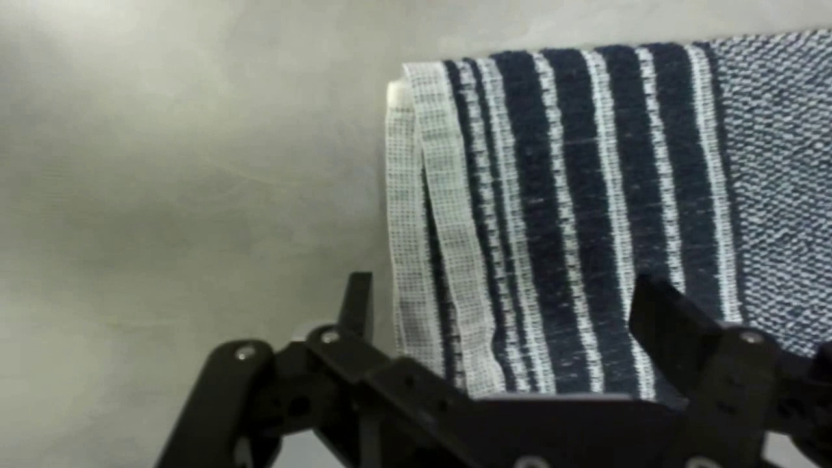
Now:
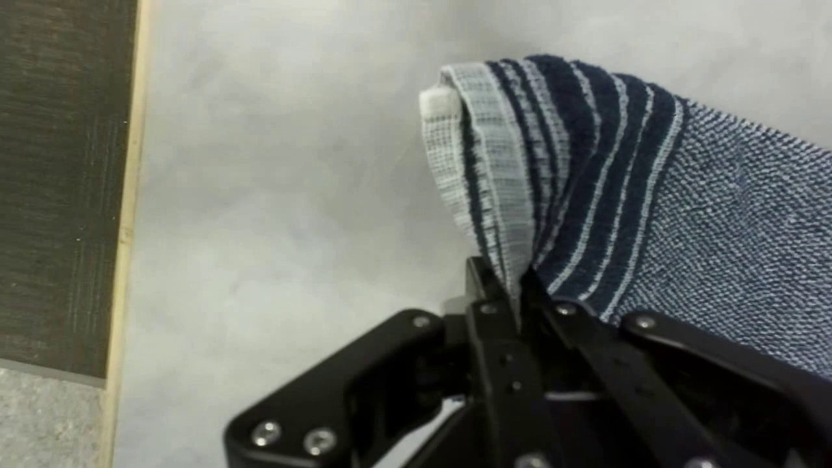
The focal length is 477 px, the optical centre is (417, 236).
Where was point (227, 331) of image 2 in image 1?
out of view
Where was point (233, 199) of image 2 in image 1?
out of view
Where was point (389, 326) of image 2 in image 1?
on the gripper
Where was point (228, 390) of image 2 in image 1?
out of view
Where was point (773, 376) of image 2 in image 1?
on the gripper
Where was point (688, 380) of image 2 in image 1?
on the gripper
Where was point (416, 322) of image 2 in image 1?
on the gripper
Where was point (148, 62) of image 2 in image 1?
out of view
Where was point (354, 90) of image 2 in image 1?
out of view
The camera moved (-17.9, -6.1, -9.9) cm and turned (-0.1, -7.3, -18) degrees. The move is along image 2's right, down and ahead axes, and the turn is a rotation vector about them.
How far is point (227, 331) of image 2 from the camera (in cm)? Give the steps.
In image 1: out of view, so can't triangulate
Depth ≈ 29.6 cm
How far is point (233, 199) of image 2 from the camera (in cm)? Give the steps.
In image 1: out of view, so can't triangulate
Depth ≈ 28.6 cm
